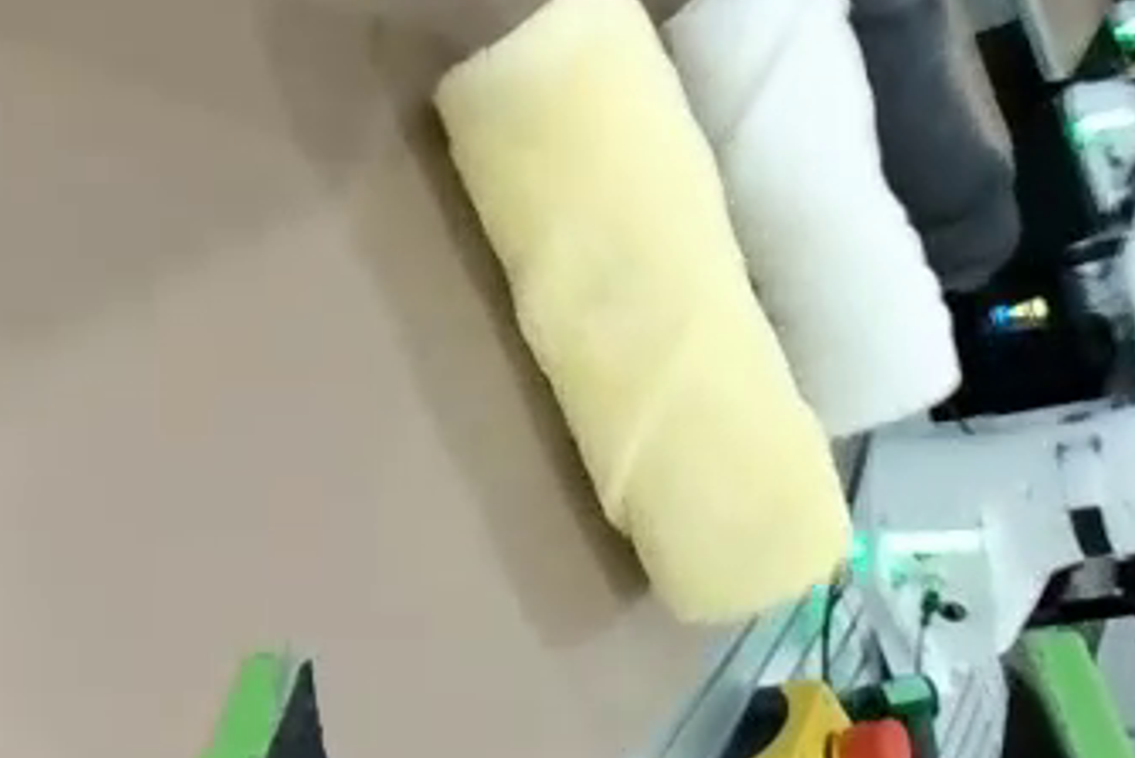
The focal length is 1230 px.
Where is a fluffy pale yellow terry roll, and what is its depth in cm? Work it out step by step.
Position in the image: (586, 161)
Opposite edges: (528, 22), (764, 605)
Span in the image = sqrt((764 - 528)^2 + (605 - 22)^2) = 629 px
Physical span: about 20.9 cm
Distance = focal length * physical span / span in the image = 1230 * 20.9 / 629 = 40.9 cm
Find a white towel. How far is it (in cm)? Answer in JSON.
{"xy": [766, 49], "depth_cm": 51.8}
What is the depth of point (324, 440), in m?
0.345
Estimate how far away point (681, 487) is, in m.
0.409
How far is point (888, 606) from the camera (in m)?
0.899
